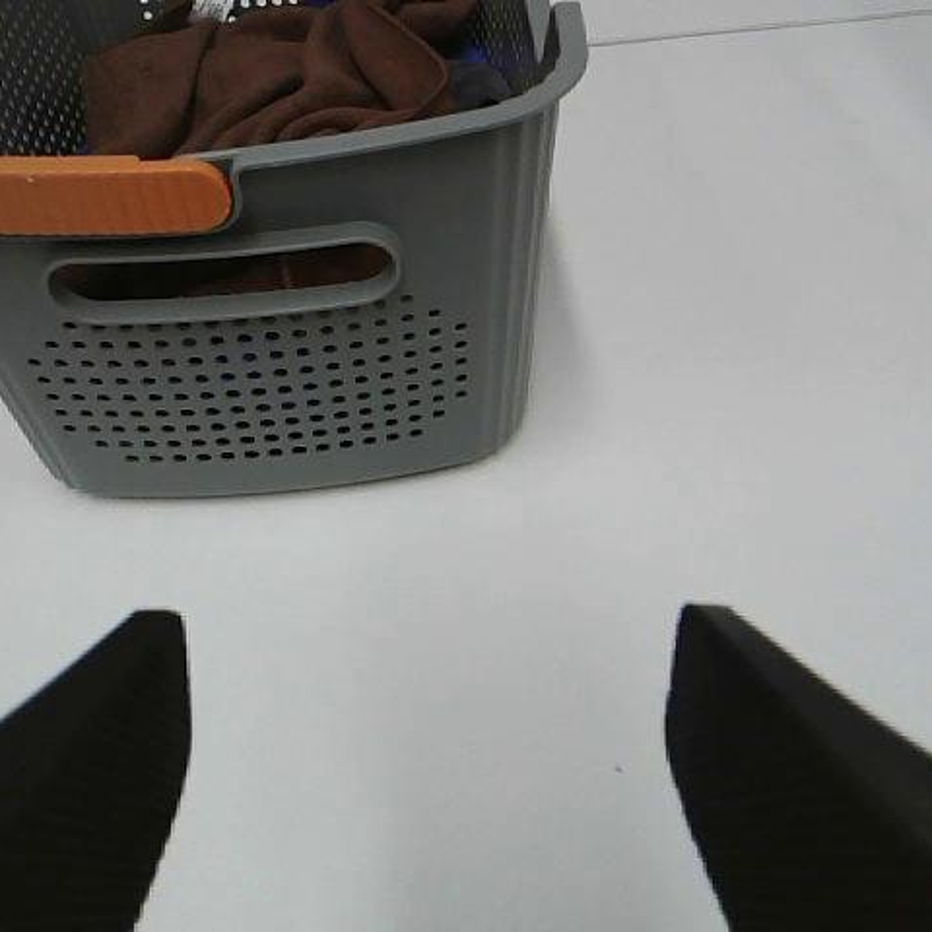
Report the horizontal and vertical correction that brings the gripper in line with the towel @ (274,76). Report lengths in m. left by 0.069m, then up by 0.064m
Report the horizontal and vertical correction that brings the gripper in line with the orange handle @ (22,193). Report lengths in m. left by 0.122m, then up by 0.033m
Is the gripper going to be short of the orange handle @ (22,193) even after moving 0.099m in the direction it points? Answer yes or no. yes
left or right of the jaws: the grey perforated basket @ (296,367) left
